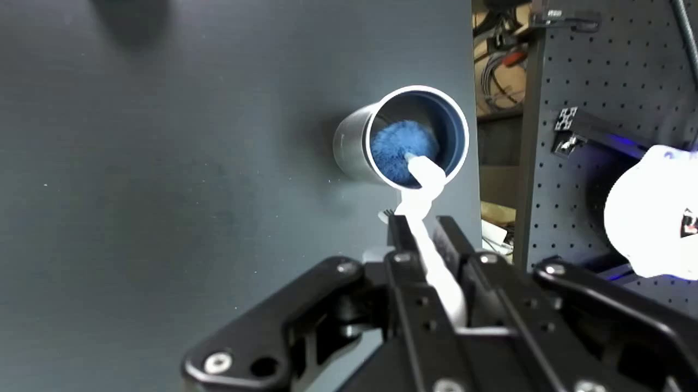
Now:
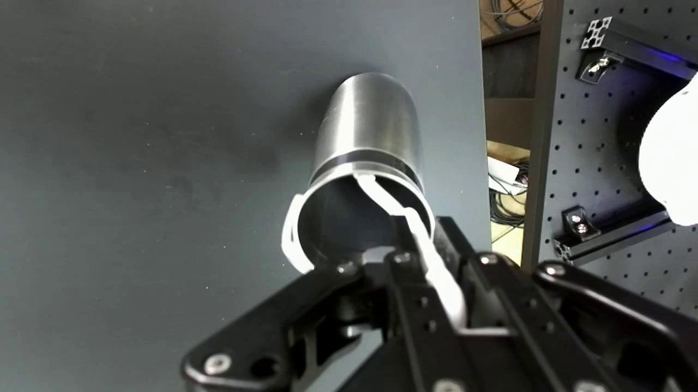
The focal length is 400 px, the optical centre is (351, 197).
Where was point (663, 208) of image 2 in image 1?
[627, 261]
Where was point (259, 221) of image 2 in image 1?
[287, 251]
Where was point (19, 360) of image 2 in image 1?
[58, 366]
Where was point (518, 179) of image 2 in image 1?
[506, 241]
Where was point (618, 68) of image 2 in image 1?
[584, 146]
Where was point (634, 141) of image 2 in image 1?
[601, 205]
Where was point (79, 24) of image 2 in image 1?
[165, 84]
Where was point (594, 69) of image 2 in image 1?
[565, 146]
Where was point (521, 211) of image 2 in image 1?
hidden
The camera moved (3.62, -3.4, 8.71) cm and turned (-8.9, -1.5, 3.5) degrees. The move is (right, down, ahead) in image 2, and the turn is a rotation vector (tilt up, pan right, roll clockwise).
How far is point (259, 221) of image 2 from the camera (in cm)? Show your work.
In image 1: (287, 251)
Lens distortion: small
Without the rotation = (287, 251) rotated by (8.9, 1.5, -3.5) degrees = (300, 192)
Disparity in x = 300 - 259 = 41 px
Pixels from centre = 300 - 351 = -51 px
Depth = (focal length * move right - pixels from centre * move ahead) / disparity = (400 * 3.62 - (-51) * 8.71) / 41 = (1448 - (-444.21)) / 41 = 1892.21 / 41 = 46.2 cm
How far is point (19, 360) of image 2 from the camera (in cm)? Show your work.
In image 1: (58, 366)
Lens distortion: small
Without the rotation = (58, 366) rotated by (8.9, 1.5, -3.5) degrees = (97, 310)
Disparity in x = 97 - 19 = 78 px
Pixels from centre = 97 - 351 = -254 px
Depth = (focal length * move right - pixels from centre * move ahead) / disparity = (400 * 3.62 - (-254) * 8.71) / 78 = (1448 - (-2212.34)) / 78 = 3660.34 / 78 = 46.9 cm
